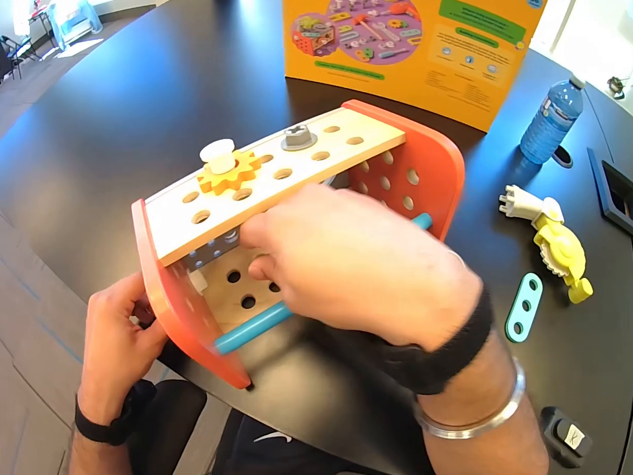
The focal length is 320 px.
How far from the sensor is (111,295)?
240 millimetres

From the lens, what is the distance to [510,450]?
0.153 meters

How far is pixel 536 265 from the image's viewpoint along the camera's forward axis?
37.3cm

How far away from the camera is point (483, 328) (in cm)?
14.4

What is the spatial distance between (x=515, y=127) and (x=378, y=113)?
0.373m

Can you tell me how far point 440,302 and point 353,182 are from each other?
0.899 feet

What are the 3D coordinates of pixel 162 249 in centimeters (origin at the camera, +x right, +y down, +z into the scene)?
(-10.8, 0.7, 20.6)

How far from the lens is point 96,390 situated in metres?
0.216

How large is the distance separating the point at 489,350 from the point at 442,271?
5.2 cm

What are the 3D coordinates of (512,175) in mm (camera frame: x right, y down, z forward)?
(345, -115, 484)

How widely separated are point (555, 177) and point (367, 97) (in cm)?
39.3

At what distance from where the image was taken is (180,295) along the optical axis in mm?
217

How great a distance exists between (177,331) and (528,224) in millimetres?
466

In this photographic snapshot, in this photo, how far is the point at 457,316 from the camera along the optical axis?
0.447 feet

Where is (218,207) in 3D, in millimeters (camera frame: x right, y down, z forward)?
(-72, -23, 229)

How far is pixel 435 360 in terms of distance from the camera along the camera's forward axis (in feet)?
0.453

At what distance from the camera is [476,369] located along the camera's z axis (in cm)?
13.8

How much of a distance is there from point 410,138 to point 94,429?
39.4 cm
